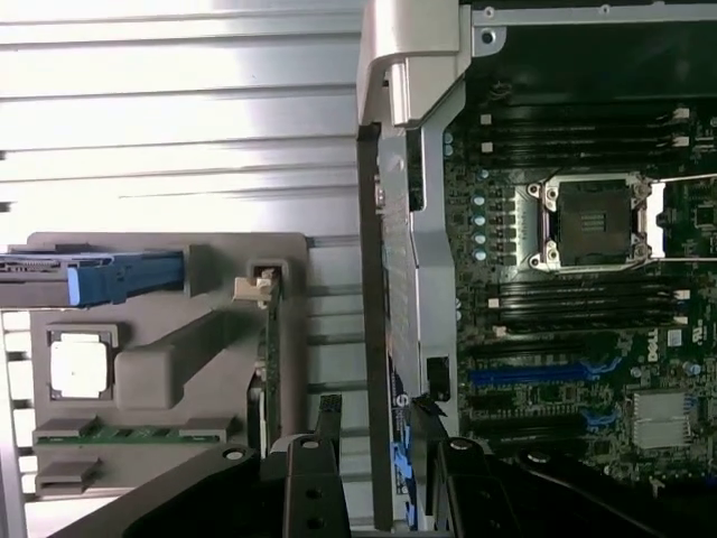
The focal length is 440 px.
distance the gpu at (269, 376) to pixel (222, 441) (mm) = 91
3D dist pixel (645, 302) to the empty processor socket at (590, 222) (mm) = 78
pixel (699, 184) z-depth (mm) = 341
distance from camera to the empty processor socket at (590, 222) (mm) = 340
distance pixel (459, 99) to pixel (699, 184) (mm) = 262
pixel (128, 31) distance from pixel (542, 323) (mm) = 396
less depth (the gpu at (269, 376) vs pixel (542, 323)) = gpu at (269, 376)
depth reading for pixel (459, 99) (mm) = 200
